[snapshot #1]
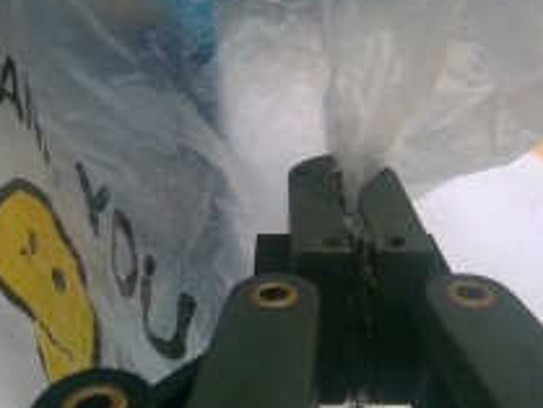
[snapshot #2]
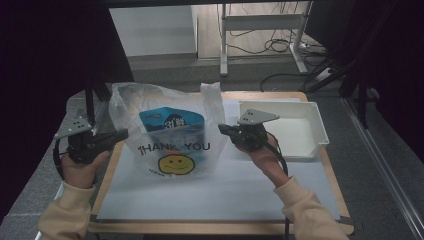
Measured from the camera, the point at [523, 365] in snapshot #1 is 0.058 m away.
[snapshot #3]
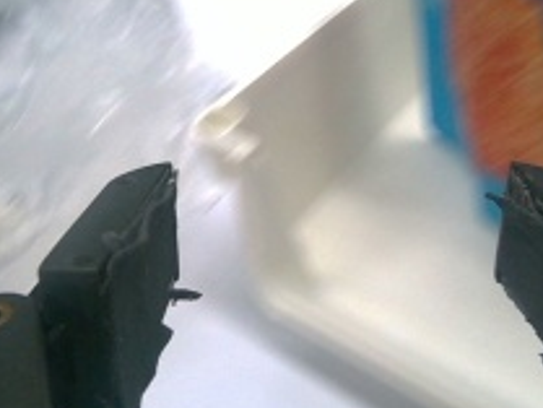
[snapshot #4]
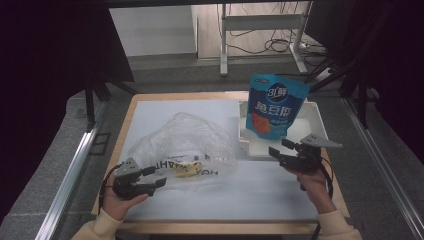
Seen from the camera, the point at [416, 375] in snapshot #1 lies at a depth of 0.077 m.
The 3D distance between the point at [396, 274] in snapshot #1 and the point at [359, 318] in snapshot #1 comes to 0.008 m.
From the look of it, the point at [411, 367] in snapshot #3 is 0.212 m from the camera.
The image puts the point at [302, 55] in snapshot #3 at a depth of 0.244 m.
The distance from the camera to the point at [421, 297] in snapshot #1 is 0.071 m.
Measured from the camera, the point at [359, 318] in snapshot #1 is 0.081 m away.
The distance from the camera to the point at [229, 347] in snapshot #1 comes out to 0.063 m.
